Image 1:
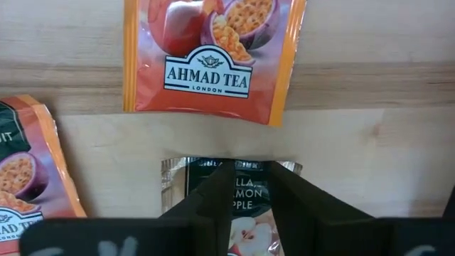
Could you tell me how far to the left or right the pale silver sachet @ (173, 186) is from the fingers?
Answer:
Left 3.6 cm.
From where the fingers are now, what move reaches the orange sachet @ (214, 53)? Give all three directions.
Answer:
Left 1.6 cm, up 5.2 cm, back 0.3 cm.
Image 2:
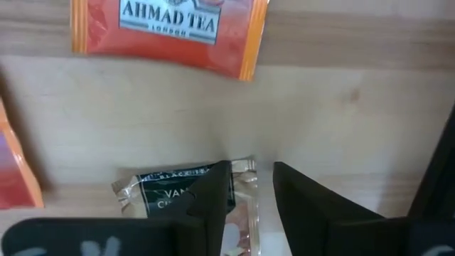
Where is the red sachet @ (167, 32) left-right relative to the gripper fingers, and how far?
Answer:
Left 3.2 cm.
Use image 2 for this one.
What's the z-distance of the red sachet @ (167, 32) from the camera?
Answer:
7.9 cm.
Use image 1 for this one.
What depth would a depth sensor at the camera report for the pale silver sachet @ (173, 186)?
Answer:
10.7 cm.
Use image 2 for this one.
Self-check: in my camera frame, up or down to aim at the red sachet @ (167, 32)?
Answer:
Up.
